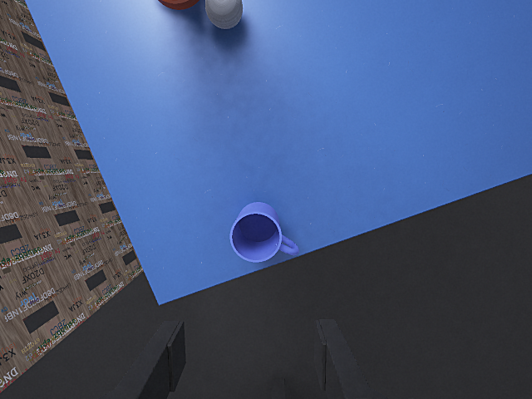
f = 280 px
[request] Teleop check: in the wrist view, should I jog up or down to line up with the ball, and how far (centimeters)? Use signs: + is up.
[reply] 30.1
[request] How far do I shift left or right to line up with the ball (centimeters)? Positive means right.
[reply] -5.0
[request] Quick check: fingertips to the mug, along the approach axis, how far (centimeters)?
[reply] 33.3
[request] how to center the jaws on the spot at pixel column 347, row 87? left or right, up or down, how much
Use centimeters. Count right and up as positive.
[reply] [14.0, 21.2]
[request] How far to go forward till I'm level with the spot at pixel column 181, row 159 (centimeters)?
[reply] 33.9
